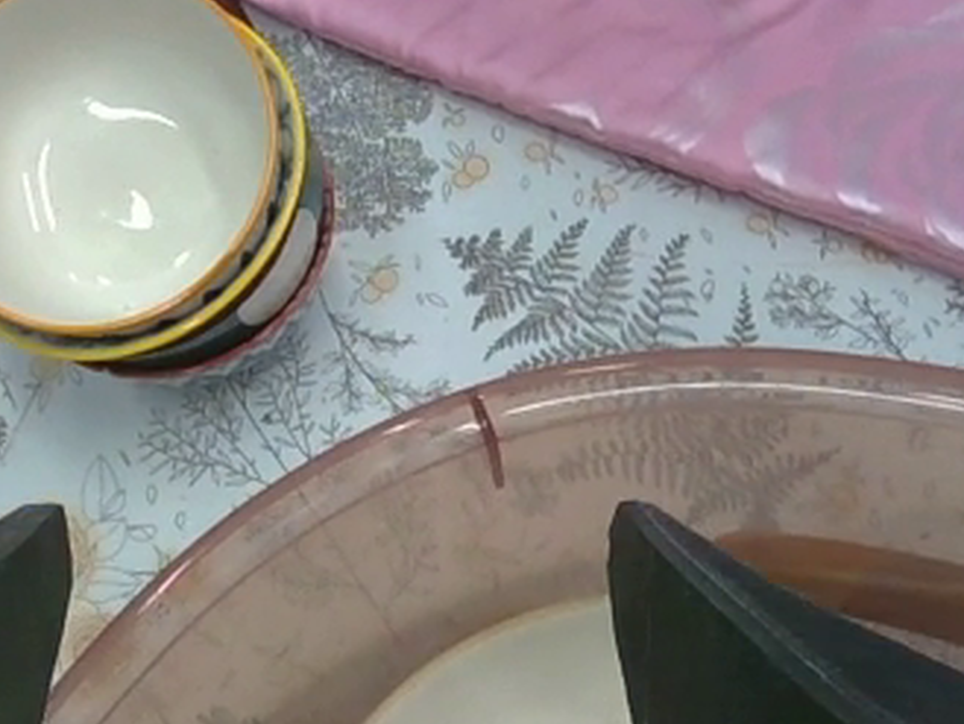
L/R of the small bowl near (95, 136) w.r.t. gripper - Left.
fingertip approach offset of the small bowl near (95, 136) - 21.4 centimeters.
